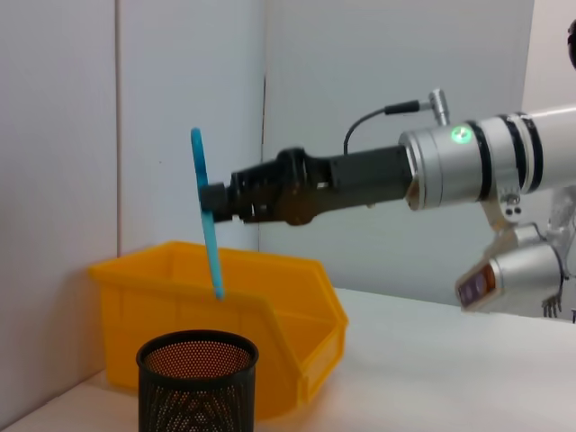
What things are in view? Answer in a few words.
Robot arm, blue stick, yellow bin, black mesh cup

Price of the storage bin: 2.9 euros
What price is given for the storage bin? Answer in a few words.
2.9 euros

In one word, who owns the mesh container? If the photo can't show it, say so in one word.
Unknown

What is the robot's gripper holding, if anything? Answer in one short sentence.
The gripper is holding a thin blue stick-like object.

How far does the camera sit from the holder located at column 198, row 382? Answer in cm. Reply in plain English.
34.0 centimetres or so.

